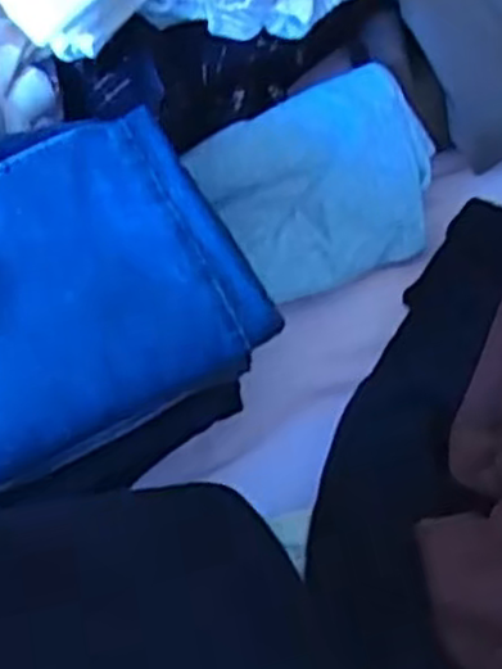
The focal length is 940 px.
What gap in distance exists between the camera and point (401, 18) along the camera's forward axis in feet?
2.525

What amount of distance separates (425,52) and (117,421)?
41.0 centimetres

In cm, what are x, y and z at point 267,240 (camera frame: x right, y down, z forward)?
(1.4, -7.6, 75.4)

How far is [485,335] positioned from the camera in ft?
2.240

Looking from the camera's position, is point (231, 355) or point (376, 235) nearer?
point (231, 355)

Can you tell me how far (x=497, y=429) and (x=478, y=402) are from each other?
2.7cm

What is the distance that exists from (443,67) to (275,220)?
0.199 meters

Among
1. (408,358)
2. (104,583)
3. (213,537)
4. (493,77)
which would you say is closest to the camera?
(104,583)

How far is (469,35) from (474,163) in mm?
111

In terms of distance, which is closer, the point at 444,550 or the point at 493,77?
the point at 444,550

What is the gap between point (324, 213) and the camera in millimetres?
728

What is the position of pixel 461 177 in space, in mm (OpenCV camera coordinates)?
(183, -136, 801)

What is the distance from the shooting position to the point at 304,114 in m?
0.740

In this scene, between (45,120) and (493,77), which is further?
(493,77)

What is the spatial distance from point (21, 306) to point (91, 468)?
116 millimetres

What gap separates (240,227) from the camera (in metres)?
0.754

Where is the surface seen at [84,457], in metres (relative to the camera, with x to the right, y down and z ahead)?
(-0.108, 0.079, 0.622)

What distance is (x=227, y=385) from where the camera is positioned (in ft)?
2.099

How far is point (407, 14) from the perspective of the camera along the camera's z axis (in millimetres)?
766

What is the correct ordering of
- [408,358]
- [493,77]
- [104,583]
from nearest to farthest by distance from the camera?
[104,583], [408,358], [493,77]

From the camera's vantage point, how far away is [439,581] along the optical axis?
0.575 m

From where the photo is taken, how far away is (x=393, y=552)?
1.939 ft

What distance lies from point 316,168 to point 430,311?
145 millimetres
